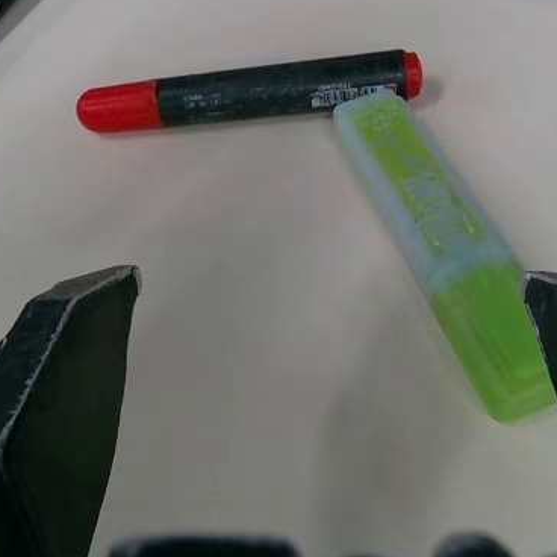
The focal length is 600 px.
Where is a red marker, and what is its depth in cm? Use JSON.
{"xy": [312, 85], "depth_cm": 21.3}
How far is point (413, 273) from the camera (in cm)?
17.8
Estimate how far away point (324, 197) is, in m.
0.199
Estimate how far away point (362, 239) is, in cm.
18.8
